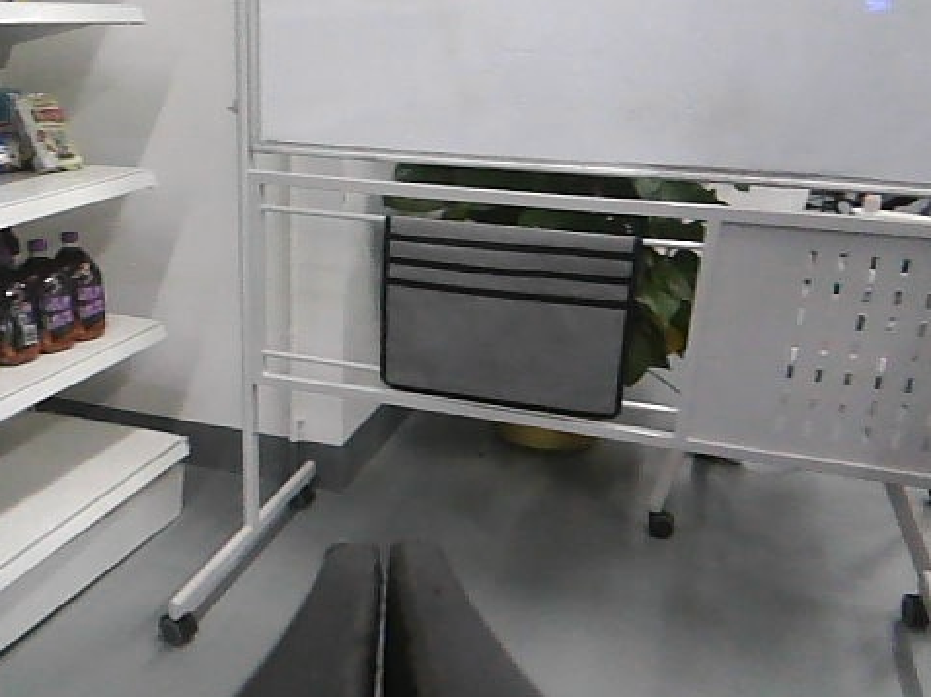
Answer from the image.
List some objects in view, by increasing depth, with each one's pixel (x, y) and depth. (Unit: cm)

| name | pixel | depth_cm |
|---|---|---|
| dark plastic bottle | [49, 287] | 168.3 |
| dark plastic bottle | [90, 294] | 176.9 |

